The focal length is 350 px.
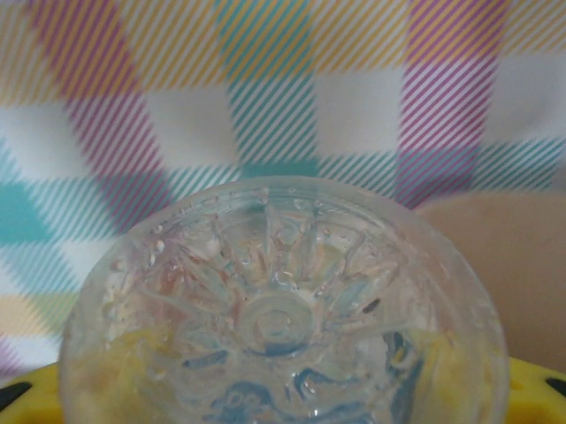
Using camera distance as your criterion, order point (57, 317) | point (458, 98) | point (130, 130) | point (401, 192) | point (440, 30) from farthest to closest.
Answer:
point (57, 317)
point (401, 192)
point (130, 130)
point (458, 98)
point (440, 30)

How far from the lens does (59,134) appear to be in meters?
0.378

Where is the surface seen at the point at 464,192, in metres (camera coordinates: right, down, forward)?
(0.215, -0.024, 0.400)

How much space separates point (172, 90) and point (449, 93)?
0.279m

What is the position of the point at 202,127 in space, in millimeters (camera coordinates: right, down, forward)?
(-82, -91, 370)

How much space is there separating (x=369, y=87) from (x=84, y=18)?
0.910 feet

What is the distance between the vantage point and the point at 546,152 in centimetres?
37.3

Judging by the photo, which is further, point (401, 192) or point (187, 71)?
point (401, 192)

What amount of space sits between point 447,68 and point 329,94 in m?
0.115

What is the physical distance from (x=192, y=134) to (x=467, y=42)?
28.4cm

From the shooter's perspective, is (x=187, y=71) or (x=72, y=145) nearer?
(x=187, y=71)

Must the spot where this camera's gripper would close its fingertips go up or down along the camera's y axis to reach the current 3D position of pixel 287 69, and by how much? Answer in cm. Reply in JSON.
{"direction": "up", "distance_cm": 17.5}

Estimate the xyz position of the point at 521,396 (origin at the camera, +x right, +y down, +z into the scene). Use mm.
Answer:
(40, 30, 57)

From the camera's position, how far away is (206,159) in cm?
38.8

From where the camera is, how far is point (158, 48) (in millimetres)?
330

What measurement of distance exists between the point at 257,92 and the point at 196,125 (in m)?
0.075

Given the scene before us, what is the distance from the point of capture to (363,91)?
34.6cm

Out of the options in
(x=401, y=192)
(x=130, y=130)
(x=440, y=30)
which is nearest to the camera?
(x=440, y=30)

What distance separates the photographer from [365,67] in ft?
1.097

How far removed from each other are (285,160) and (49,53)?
0.837 ft

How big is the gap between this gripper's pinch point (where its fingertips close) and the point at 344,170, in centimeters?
31.7

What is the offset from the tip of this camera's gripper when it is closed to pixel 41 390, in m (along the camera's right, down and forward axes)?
(-0.043, -0.004, -0.032)

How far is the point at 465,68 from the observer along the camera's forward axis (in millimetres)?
332

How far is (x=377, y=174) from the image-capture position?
15.42 inches

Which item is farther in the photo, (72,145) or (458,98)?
(72,145)

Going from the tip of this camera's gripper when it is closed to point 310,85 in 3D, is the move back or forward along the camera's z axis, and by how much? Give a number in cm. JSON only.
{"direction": "forward", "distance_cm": 25.1}

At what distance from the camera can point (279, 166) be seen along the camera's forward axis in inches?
15.35
